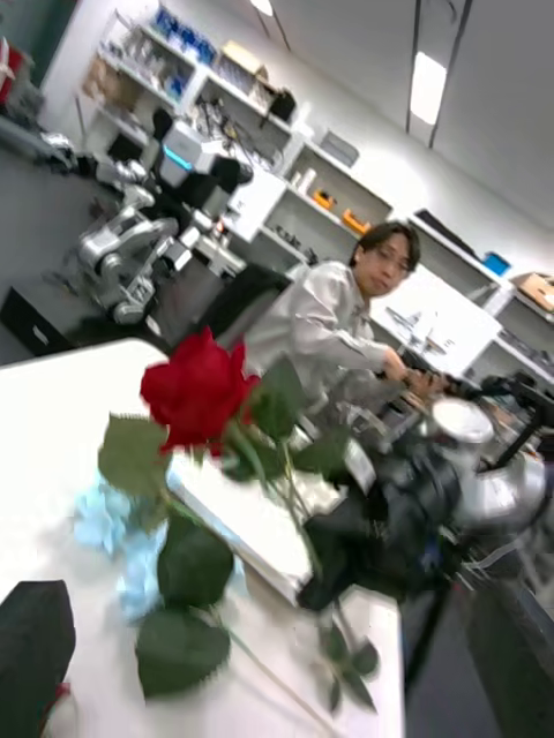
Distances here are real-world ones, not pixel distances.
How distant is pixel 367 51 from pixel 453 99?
0.996 metres

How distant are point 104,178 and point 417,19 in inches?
118.31

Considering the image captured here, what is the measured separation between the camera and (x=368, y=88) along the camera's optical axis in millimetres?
5158

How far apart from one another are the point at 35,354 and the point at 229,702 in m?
1.988

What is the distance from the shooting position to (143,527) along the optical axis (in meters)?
0.530

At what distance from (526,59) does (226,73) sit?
3.752 meters

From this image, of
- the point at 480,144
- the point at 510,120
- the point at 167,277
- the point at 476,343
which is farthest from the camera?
the point at 480,144

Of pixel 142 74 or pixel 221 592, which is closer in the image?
pixel 221 592

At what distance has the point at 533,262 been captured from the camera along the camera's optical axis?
525.3cm

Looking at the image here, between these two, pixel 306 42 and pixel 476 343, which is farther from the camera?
pixel 306 42

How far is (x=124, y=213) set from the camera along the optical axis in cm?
206.3

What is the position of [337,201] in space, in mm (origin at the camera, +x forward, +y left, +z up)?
(5664, -791, 2113)

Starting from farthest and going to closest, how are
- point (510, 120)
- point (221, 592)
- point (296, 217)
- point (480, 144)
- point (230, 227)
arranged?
point (296, 217) > point (480, 144) > point (510, 120) > point (230, 227) > point (221, 592)

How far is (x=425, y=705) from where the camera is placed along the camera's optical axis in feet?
5.776

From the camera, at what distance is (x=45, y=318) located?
2042mm

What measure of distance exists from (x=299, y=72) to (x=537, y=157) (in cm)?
311.9

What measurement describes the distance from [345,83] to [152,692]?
6390 mm

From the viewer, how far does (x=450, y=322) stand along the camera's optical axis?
8.451 feet

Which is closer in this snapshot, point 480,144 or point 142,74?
point 480,144

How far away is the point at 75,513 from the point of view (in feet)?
1.738

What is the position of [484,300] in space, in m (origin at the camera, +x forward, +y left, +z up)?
(5.525, -2.569, 0.847)

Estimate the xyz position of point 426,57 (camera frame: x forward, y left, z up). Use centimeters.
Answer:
(382.7, -129.9, 267.7)

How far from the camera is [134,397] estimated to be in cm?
82.1
